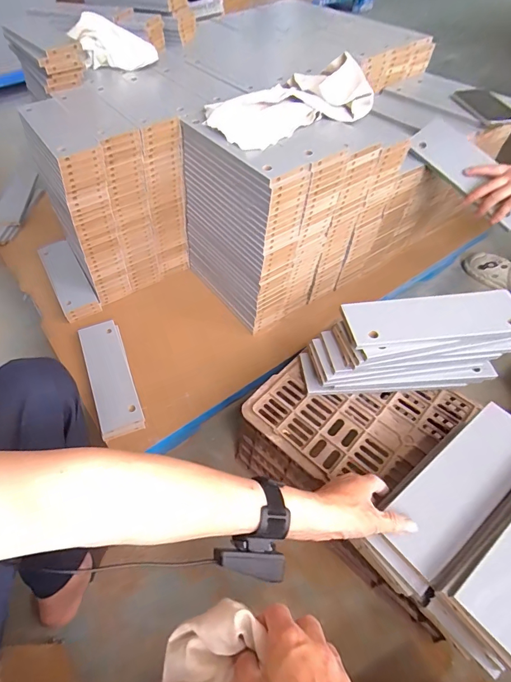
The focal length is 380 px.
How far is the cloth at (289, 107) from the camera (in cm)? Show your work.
Endpoints: (207, 126), (360, 66)
Physical size ≈ 30.5 cm
Apparent size = √((360 − 207)² + (126 − 66)²) = 164 px
Depth = focal length × physical size ÷ apparent size = 380 × 30.5 ÷ 164 = 70.7 cm
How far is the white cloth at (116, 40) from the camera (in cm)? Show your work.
Endpoints: (77, 21), (153, 64)
Physical size ≈ 20.1 cm
Apparent size = √((153 − 77)² + (64 − 21)²) = 87 px
Depth = focal length × physical size ÷ apparent size = 380 × 20.1 ÷ 87 = 87.8 cm
